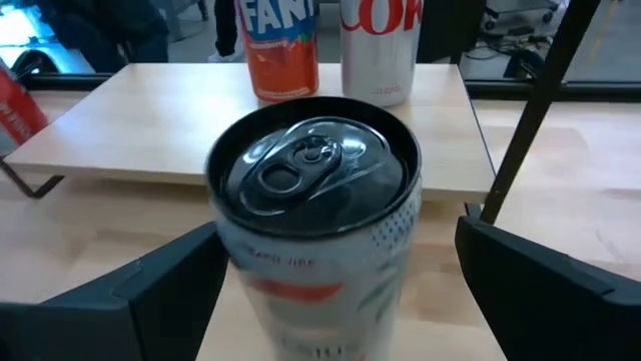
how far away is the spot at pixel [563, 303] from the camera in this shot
7.0 cm or so.
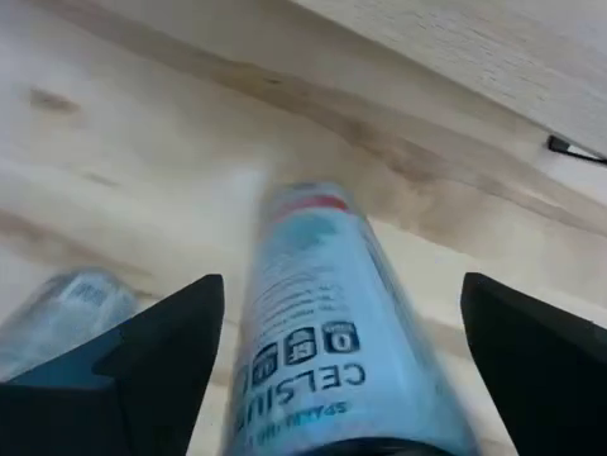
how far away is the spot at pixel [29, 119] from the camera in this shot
18.9 cm or so.
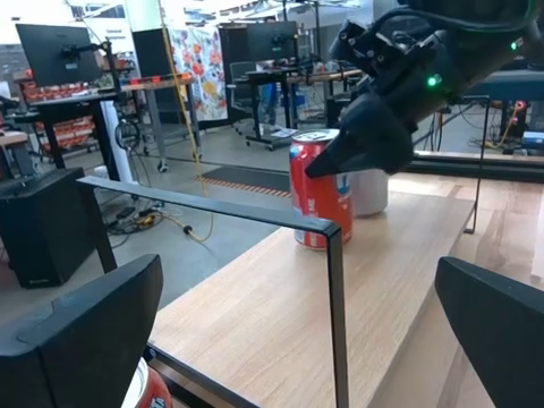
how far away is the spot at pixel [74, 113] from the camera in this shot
307.7 cm or so.
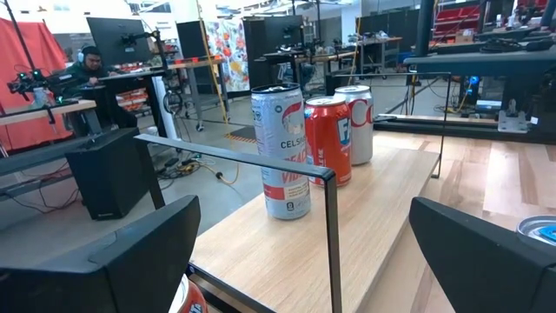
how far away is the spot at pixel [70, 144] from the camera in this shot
225.4 cm or so.
